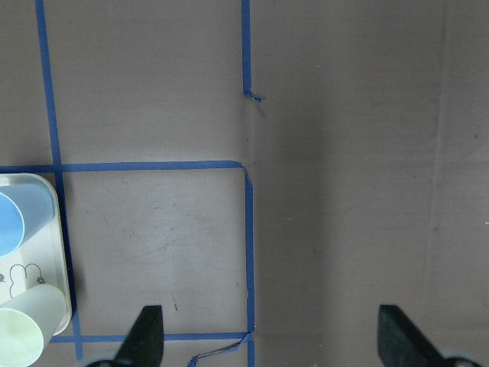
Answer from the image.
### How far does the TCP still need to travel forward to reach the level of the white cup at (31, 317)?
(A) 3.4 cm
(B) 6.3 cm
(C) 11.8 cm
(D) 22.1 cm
D

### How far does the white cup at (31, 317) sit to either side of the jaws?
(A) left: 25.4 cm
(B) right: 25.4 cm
A

